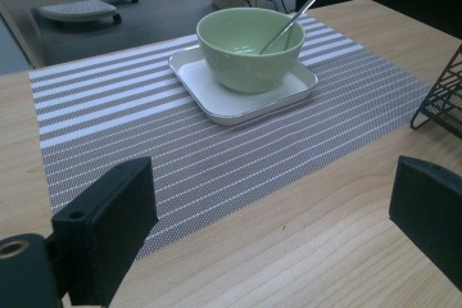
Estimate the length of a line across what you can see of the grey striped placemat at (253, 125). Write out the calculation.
Physical span ≈ 45.3 cm
Opposite edges: (47, 172), (427, 86)
Apparent span = √((427 - 47)² + (172 - 86)²) = 390 px
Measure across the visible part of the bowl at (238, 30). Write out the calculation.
Physical span ≈ 10.2 cm
Opposite edges: (202, 50), (299, 50)
Apparent span = 299 - 202 = 97 px
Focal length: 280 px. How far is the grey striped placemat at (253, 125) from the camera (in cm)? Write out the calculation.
Distance from the camera = focal length × physical span / apparent span = 280 × 45.3 / 390 = 32.5 cm
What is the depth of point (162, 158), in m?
0.268
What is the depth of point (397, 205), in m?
0.092
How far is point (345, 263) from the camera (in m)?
0.208
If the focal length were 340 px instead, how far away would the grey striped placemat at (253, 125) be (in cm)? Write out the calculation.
Distance from the camera = focal length × physical span / apparent span = 340 × 45.3 / 390 = 39.5 cm
